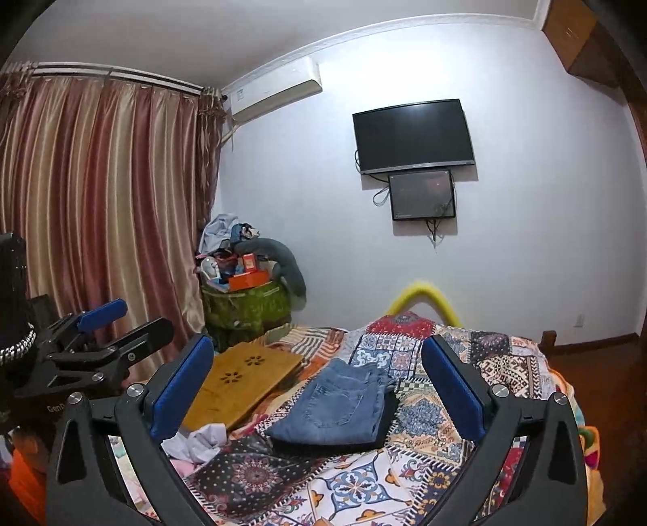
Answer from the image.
The camera sees point (269, 132) at a depth of 6 feet.
Looking through the camera, point (348, 284) is about 6 feet away.
The depth of point (284, 83) is 5 feet.
The z-distance from the camera to point (521, 310) is 4 feet.
